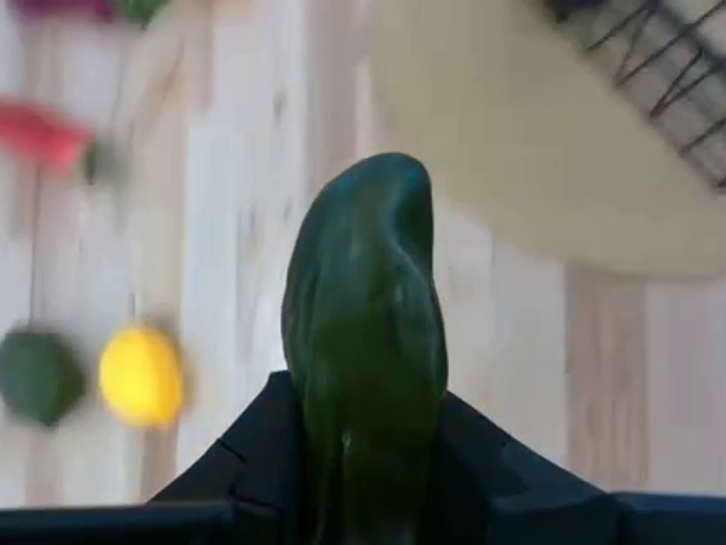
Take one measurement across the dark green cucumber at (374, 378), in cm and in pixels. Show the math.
True span ≈ 2.4 cm
Endpoints: (294, 383), (448, 374)
Apparent span = sqrt((448 - 294)^2 + (383 - 374)^2) = 154 px
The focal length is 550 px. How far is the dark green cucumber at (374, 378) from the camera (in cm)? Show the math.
Depth = focal length * true span / apparent span = 550 * 2.4 / 154 = 8.6 cm
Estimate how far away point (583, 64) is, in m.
0.35
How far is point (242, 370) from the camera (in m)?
0.39
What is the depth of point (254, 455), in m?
0.07
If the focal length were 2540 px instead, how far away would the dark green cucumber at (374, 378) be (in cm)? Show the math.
Depth = focal length * true span / apparent span = 2540 * 2.4 / 154 = 39.6 cm
